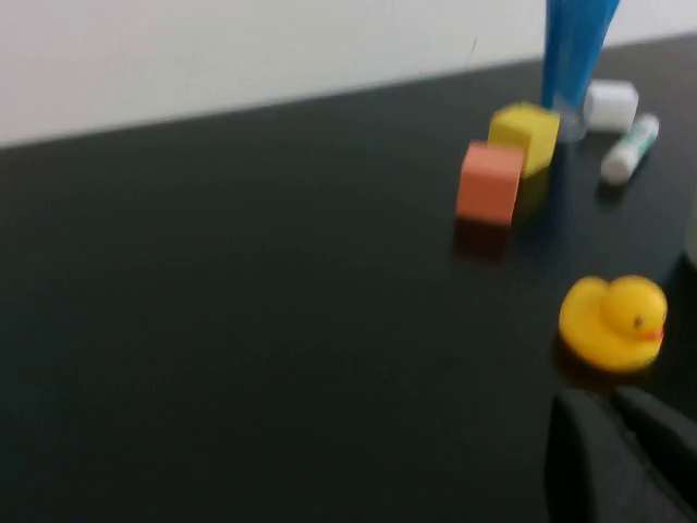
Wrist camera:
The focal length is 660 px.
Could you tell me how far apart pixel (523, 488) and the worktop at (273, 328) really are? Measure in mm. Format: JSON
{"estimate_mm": 146}

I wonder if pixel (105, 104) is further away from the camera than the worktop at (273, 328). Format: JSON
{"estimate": true}

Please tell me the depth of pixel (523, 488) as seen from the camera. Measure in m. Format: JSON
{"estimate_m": 0.256}

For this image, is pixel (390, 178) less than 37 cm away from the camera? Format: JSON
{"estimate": false}

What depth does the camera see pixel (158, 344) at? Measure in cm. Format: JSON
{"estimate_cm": 33.2}

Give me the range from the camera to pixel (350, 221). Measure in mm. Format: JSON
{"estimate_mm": 432}

